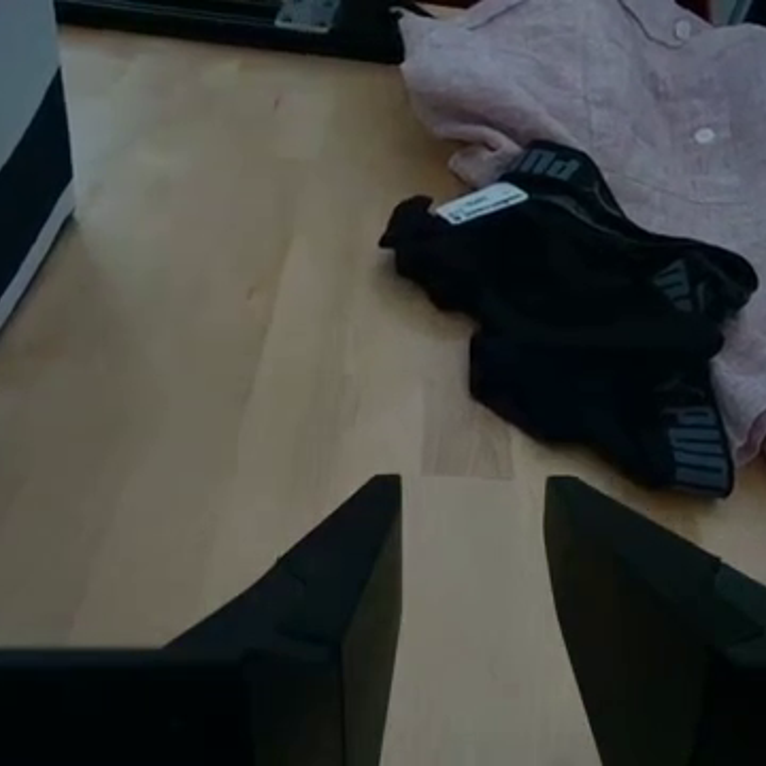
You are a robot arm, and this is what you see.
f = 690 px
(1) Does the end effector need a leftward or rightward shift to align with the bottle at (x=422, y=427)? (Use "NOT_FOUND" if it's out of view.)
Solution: NOT_FOUND
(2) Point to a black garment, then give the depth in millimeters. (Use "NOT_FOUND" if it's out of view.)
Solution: (x=601, y=320), 348 millimeters
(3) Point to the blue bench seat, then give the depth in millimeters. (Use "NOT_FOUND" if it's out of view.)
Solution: NOT_FOUND
